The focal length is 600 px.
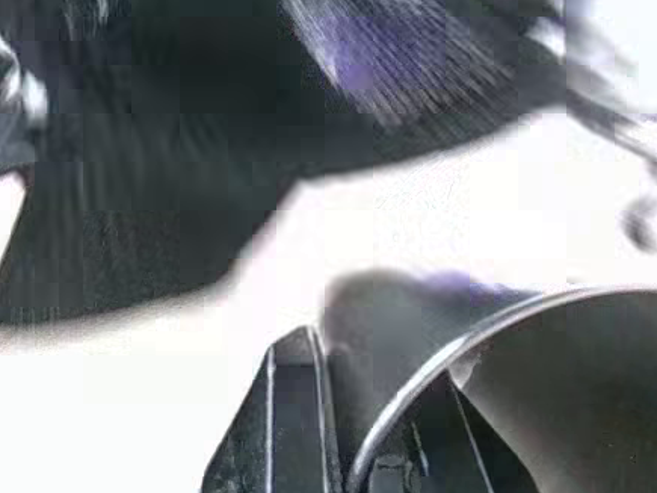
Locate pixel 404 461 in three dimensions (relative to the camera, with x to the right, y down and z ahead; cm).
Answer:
(0.8, 2.4, 6.5)

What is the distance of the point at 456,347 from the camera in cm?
6.4

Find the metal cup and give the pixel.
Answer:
(579, 434)

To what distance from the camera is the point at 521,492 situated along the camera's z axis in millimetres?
62

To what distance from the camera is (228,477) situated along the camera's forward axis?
6.0cm

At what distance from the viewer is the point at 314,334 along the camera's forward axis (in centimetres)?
8.2

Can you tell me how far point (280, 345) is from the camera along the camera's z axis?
7.8cm

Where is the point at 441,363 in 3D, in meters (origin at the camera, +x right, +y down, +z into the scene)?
(0.012, 0.012, 0.064)

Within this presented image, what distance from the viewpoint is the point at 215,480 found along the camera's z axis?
2.36 inches

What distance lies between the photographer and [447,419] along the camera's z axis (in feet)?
0.225

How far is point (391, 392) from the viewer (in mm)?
65
